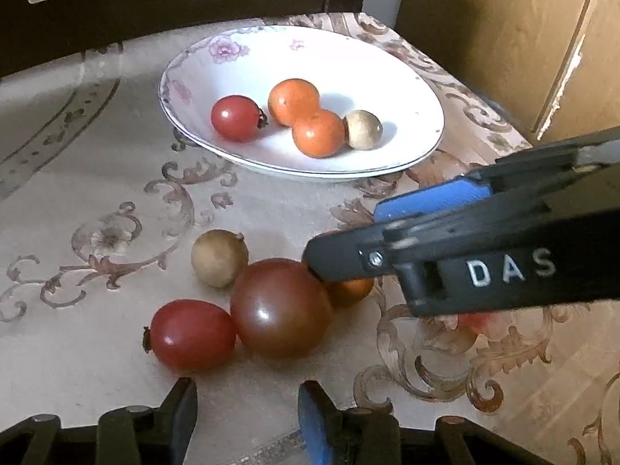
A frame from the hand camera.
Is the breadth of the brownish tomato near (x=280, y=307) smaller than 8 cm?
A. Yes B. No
A
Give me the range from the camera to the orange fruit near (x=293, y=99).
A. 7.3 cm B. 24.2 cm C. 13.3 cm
B
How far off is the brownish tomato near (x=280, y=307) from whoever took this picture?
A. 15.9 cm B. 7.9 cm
A
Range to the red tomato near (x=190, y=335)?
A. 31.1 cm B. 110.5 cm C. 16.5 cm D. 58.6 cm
C
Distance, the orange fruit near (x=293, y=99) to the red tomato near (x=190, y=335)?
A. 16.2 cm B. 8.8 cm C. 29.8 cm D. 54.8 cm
A
